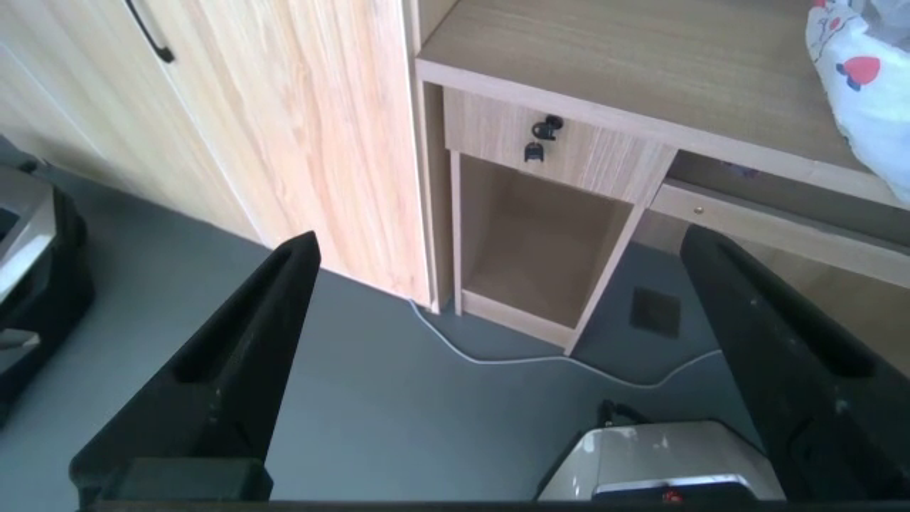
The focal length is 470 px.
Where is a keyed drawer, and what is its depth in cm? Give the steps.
Position in the image: (602, 161)
Edge pixels: (445, 117), (661, 177)
Size in pixels = √((661 - 445)² + (177 - 117)²) = 224 px
Real size ≈ 28.3 cm
Depth = focal length × real size / size in pixels = 470 × 28.3 / 224 = 59.4 cm
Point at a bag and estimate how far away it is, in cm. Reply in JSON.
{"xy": [858, 29], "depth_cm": 40.1}
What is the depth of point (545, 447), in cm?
97.0
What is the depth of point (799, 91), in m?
0.521
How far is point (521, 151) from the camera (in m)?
0.611
